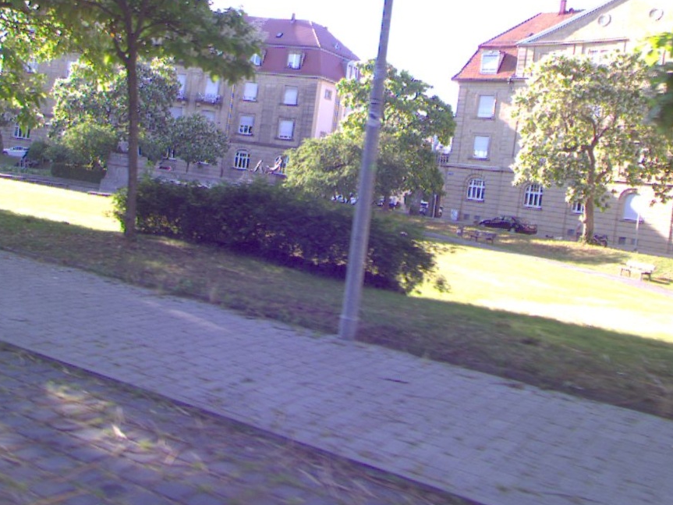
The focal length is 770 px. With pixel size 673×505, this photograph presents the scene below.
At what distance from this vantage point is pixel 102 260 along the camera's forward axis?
31.6ft

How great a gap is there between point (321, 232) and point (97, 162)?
69957mm

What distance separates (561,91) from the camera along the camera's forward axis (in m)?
42.7

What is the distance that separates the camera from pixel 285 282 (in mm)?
9416

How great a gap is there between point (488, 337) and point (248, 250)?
5.29 meters

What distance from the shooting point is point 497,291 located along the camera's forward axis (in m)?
22.0

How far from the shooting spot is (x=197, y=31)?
37.1ft

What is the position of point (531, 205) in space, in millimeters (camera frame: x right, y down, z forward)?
(18567, -4341, 73510)

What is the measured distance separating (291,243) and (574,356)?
16.2 feet

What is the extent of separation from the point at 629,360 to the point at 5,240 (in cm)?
795

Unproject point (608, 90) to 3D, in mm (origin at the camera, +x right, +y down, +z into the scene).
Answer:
(15595, -8947, 43874)

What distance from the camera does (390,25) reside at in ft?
23.3

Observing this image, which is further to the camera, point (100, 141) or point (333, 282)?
point (100, 141)

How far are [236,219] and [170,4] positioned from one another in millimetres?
3280

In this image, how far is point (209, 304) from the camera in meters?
8.18

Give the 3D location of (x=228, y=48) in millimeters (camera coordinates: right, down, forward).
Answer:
(-1622, -2940, 11347)

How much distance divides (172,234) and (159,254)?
2756mm

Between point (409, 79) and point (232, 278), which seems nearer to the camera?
point (232, 278)

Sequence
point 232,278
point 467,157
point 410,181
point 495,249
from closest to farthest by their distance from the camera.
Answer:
point 232,278 < point 495,249 < point 410,181 < point 467,157

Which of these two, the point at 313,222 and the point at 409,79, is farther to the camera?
the point at 409,79

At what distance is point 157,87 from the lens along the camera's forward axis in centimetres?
7732

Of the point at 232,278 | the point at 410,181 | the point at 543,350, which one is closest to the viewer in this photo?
the point at 543,350

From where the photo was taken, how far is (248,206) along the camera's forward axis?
11438 millimetres
